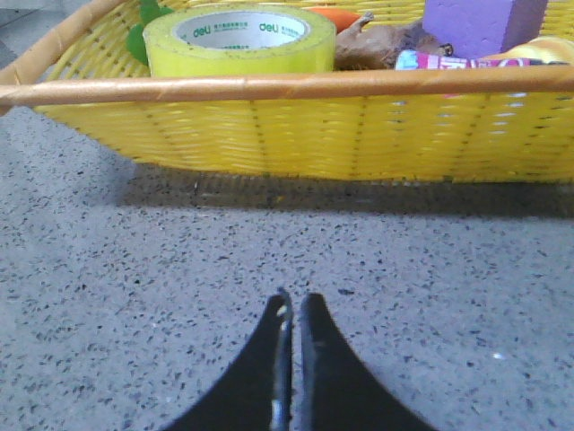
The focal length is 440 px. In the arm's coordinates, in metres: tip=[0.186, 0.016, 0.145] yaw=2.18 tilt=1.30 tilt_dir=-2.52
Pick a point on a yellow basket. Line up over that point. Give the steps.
Yellow basket: pixel (481, 125)
Going straight down, the gripper lands at: (299, 405)
Gap right in the image ≈ 0.079 m
Gap up in the image ≈ 0.085 m
Image right, in the arm's axes = (cos(yaw), sin(yaw)) = (cos(2.18), sin(2.18)) = (-0.572, 0.820)
Image up, in the arm's axes = (-sin(yaw), cos(yaw)) = (-0.820, -0.572)
Move = gap right × image right + gap up × image up = 0.079 × (-0.572, 0.820) + 0.085 × (-0.820, -0.572) = (-0.115, 0.016) m
New position = tip + move = (0.186, 0.016) + (-0.115, 0.016) = (0.071, 0.032) m
Length of the move = √((-0.115)² + 0.016²) = 0.116 m
Lined up before the move (within 0.02 m)? 0.116 ≥ 0.02, so no
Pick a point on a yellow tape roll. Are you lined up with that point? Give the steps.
Yellow tape roll: pixel (239, 38)
Going straight down, the gripper lands at: (299, 405)
Gap right in the image ≈ -0.029 m
Gap up in the image ≈ 0.238 m
Image right, in the arm's axes = (cos(yaw), sin(yaw)) = (cos(2.18), sin(2.18)) = (-0.572, 0.820)
Image up, in the arm's axes = (-sin(yaw), cos(yaw)) = (-0.820, -0.572)
Move = gap right × image right + gap up × image up = -0.029 × (-0.572, 0.820) + 0.238 × (-0.820, -0.572) = (-0.179, -0.160) m
New position = tip + move = (0.186, 0.016) + (-0.179, -0.160) = (0.007, -0.144) m
Length of the move = √((-0.179)² + (-0.160)²) = 0.240 m
Lined up (within 0.02 m)? 0.240 ≥ 0.02, so no
